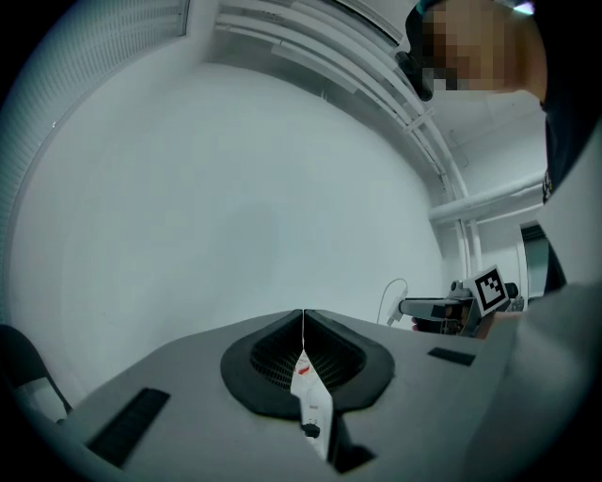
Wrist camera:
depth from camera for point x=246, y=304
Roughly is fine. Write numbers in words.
forty-four centimetres

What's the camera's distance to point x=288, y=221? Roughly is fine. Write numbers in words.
fifty-seven centimetres

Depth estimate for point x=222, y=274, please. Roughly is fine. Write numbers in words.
forty-two centimetres

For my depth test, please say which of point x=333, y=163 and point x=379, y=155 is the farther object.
point x=379, y=155

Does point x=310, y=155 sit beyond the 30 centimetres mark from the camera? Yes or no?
yes

